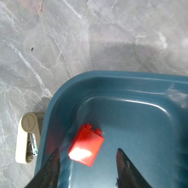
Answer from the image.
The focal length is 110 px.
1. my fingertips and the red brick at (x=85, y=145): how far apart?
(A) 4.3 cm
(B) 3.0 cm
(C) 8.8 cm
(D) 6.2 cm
B
